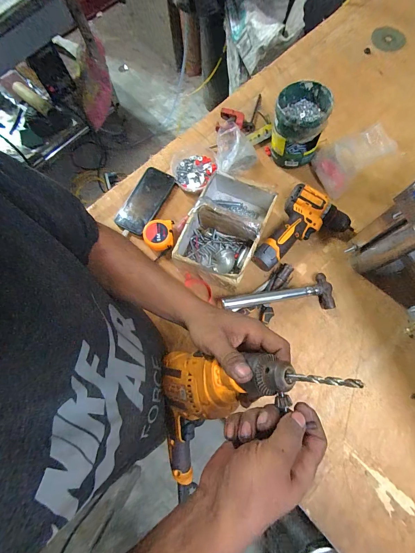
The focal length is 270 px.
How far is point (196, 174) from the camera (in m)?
0.641
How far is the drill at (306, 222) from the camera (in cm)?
58.5
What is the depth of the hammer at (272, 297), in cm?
56.5
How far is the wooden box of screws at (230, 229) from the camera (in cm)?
57.4
